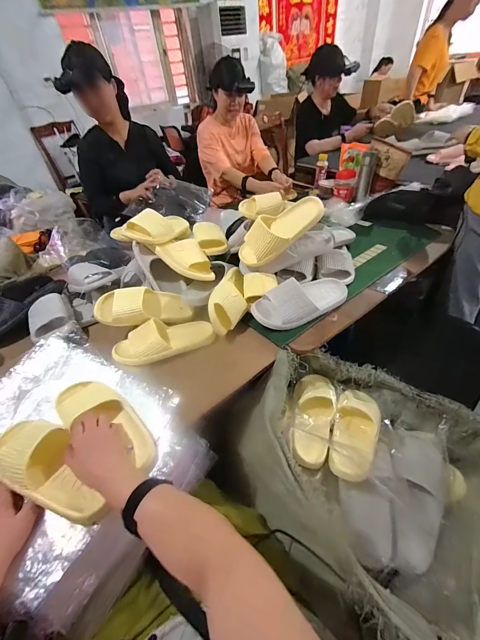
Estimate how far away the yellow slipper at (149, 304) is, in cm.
74.5
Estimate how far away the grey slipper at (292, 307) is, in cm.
74.5
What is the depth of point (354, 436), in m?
0.631
